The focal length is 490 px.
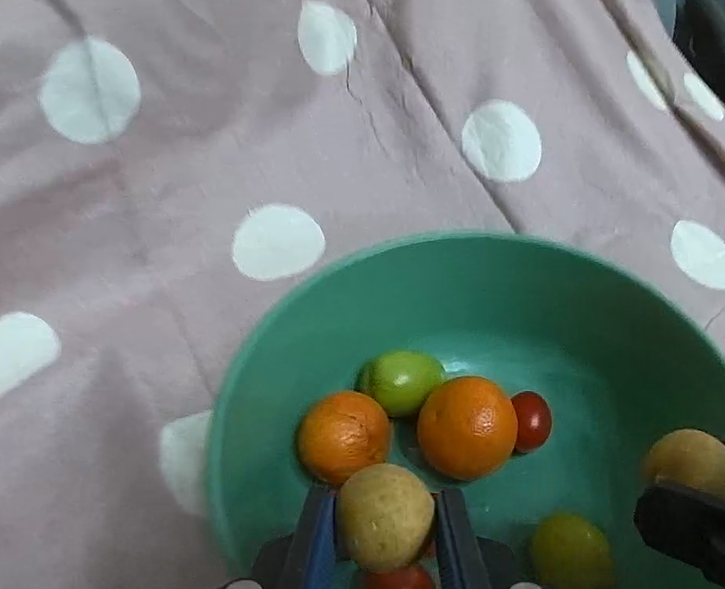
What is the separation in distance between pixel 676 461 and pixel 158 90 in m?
0.346

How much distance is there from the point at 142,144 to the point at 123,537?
0.810 feet

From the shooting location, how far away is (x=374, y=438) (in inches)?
7.77

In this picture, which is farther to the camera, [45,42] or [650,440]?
[45,42]

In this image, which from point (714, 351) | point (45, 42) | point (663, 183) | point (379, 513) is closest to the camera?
point (379, 513)

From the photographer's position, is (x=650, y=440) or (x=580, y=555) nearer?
(x=580, y=555)

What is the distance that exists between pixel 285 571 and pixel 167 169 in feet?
1.003

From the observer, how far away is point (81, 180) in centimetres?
27.6

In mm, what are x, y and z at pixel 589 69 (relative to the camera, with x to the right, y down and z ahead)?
(196, -211, 367)

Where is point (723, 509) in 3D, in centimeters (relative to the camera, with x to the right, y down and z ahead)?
(7.9, 4.3, 7.6)

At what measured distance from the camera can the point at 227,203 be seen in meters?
0.350

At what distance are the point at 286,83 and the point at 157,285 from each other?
0.186 meters

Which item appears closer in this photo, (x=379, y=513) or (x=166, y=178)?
(x=379, y=513)

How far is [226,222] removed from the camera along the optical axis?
1.146 feet

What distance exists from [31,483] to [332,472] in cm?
17.6

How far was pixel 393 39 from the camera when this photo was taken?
14.85 inches

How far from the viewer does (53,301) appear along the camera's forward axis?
284 mm

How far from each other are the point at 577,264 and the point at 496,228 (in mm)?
155

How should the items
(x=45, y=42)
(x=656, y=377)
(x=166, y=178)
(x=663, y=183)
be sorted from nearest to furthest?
(x=656, y=377), (x=45, y=42), (x=166, y=178), (x=663, y=183)

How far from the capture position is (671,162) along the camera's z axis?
14.19 inches

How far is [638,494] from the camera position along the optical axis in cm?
19.1

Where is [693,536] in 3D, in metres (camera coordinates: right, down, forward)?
(0.076, 0.052, 0.081)

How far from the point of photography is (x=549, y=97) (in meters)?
0.370
